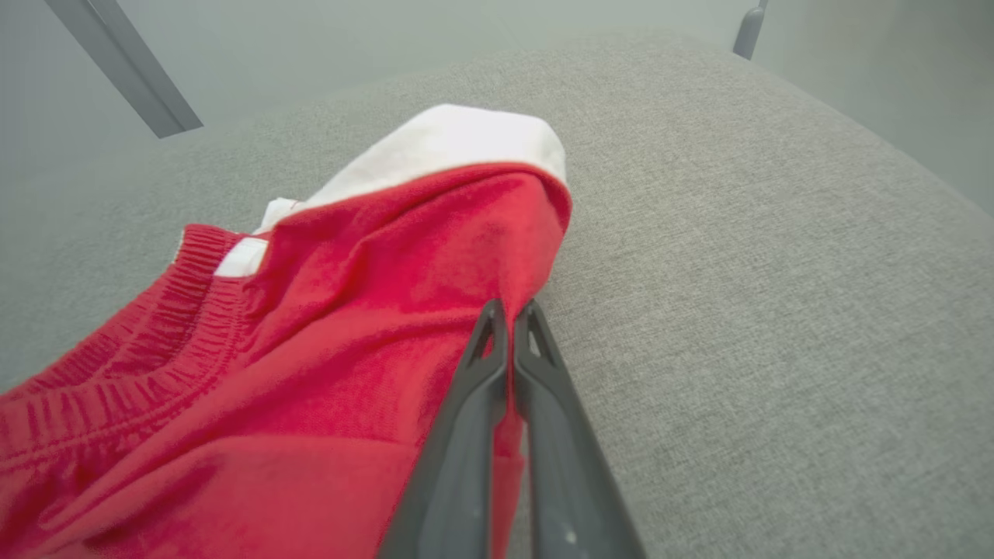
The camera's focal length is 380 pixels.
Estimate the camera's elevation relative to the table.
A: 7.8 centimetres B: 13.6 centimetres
B

